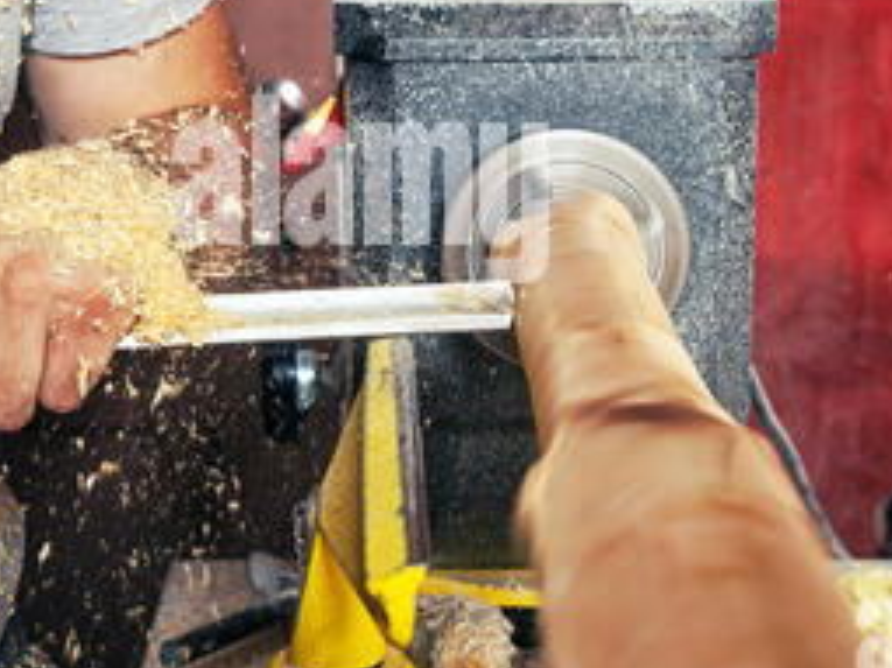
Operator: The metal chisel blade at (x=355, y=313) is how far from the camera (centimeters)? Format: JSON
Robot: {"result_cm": 72.0}
